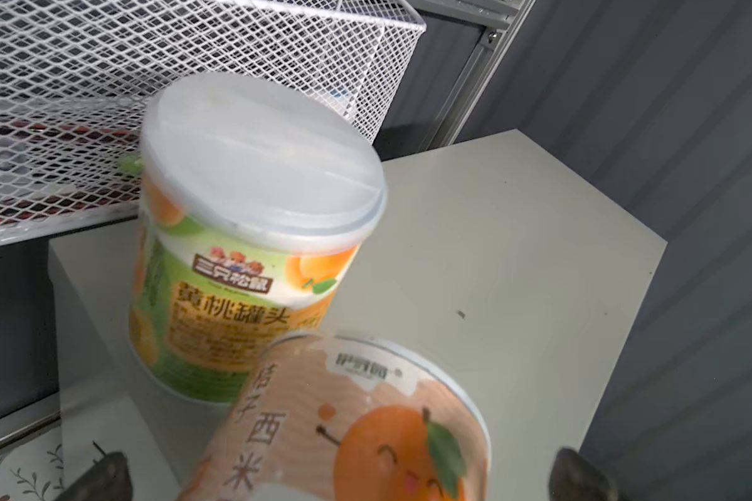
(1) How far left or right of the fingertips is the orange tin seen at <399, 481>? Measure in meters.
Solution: For the orange tin seen at <399, 481>: 0.013 meters to the right.
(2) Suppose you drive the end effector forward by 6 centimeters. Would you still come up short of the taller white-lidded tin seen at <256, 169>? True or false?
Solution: false
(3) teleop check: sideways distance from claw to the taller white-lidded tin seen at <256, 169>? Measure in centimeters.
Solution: Should be 2.1 centimeters to the left.
